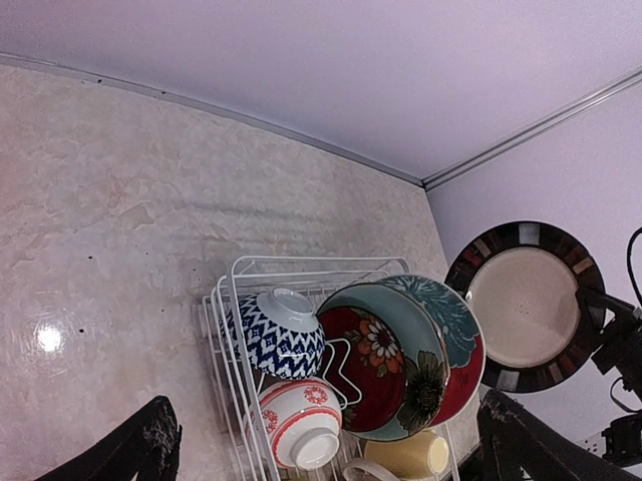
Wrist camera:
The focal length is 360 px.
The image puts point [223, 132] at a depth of 515 mm.
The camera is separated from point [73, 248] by 307 mm.
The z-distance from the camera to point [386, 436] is 363 mm.
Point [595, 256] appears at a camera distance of 693 mm.
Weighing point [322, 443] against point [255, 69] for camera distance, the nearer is point [322, 443].
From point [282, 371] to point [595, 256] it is 810 mm.
